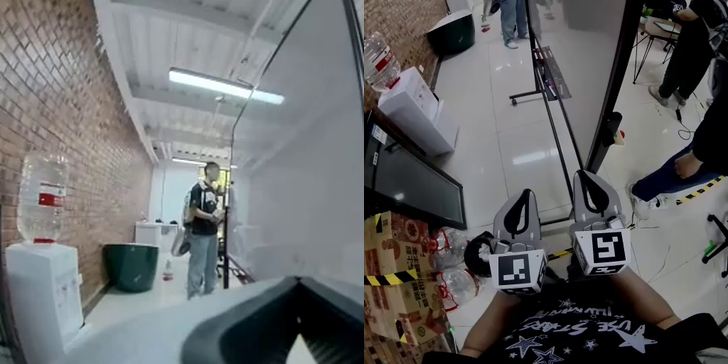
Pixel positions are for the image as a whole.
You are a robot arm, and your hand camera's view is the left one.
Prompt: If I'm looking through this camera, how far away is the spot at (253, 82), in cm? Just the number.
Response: 221.6

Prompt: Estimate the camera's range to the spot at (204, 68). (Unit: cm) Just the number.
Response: 220.3

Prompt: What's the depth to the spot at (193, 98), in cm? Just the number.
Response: 284.9

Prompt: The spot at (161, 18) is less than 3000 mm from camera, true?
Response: Yep.

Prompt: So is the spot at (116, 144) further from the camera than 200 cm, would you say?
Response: Yep.

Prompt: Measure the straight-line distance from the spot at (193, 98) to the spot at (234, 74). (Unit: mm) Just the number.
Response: 795

